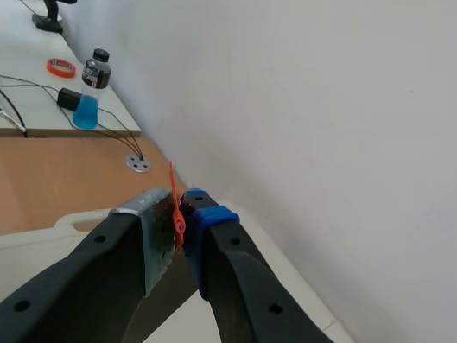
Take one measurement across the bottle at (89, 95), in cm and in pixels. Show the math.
Actual size ≈ 22.3 cm
Opposite edges: (81, 128), (102, 50)
Size in the image = √((102 - 81)² + (128 - 50)²) = 81 px
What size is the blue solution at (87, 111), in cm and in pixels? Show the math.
Actual size ≈ 9.0 cm
Opposite edges: (82, 128), (92, 97)
Size in the image = √((92 - 82)² + (128 - 97)²) = 33 px
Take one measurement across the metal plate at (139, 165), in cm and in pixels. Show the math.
Actual size ≈ 7.4 cm
Opposite edges: (125, 160), (150, 167)
Size in the image = √((150 - 125)² + (167 - 160)²) = 26 px
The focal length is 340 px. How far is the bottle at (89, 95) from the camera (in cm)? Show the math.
Depth = focal length × actual size / size in the image = 340 × 22.3 / 81 = 93.6 cm
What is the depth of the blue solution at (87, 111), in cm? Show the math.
Depth = focal length × actual size / size in the image = 340 × 9.0 / 33 = 92.7 cm
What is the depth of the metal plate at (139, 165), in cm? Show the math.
Depth = focal length × actual size / size in the image = 340 × 7.4 / 26 = 96.8 cm
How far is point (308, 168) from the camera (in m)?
0.70
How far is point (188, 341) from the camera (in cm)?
40.8
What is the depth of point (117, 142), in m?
1.01
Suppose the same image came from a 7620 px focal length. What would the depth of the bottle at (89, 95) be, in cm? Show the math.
Depth = focal length × actual size / size in the image = 7620 × 22.3 / 81 = 2097.9 cm
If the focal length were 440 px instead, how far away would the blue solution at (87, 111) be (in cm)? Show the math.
Depth = focal length × actual size / size in the image = 440 × 9.0 / 33 = 120.0 cm
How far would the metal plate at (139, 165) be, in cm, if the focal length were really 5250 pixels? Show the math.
Depth = focal length × actual size / size in the image = 5250 × 7.4 / 26 = 1494.2 cm
